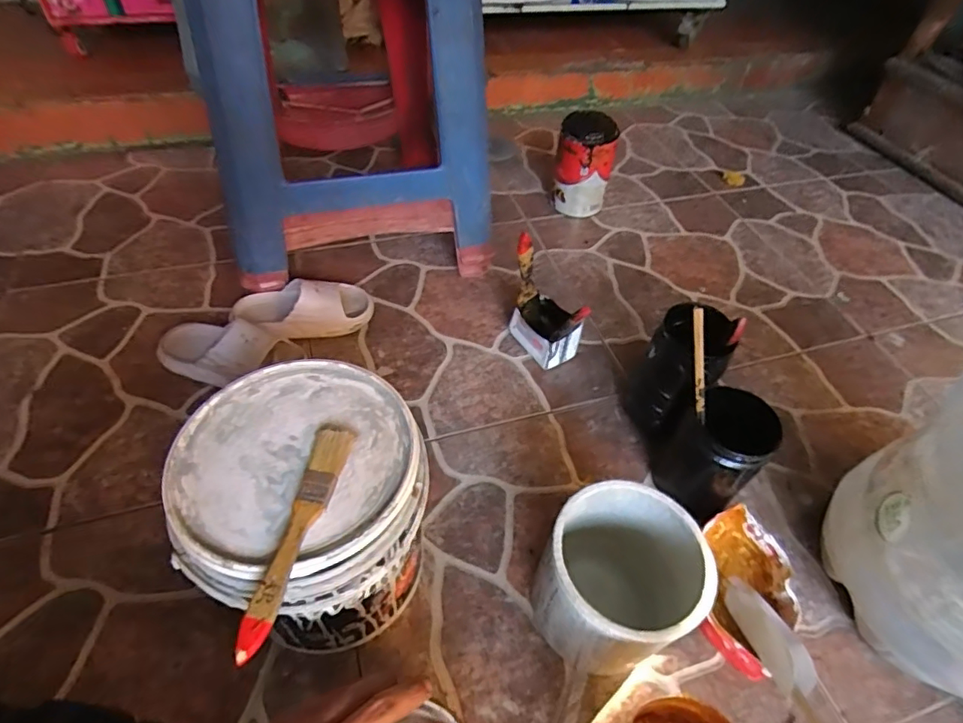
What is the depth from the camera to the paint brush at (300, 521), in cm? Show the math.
Edges: (340, 426), (244, 664)
Physical span across the view ≈ 16.8 cm
Span in the image = sqrt((340 - 244)^2 + (664 - 426)^2) = 257 px
Focal length ≈ 520 px
Distance = focal length * physical span / span in the image = 520 * 16.8 / 257 = 34.0 cm
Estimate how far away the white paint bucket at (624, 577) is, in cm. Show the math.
Edges: (623, 480), (623, 673)
Physical span across the view ≈ 17.2 cm
Span in the image = 673 - 480 = 193 px
Distance = focal length * physical span / span in the image = 520 * 17.2 / 193 = 46.3 cm
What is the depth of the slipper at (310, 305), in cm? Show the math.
Edges: (232, 309), (374, 309)
Physical span across the view ≈ 19.3 cm
Span in the image = 374 - 232 = 142 px
Distance = focal length * physical span / span in the image = 520 * 19.3 / 142 = 70.7 cm
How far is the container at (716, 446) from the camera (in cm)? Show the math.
Edges: (760, 397), (675, 501)
Physical span across the view ≈ 14.2 cm
Span in the image = sqrt((760 - 675)^2 + (501 - 397)^2) = 134 px
Distance = focal length * physical span / span in the image = 520 * 14.2 / 134 = 55.1 cm
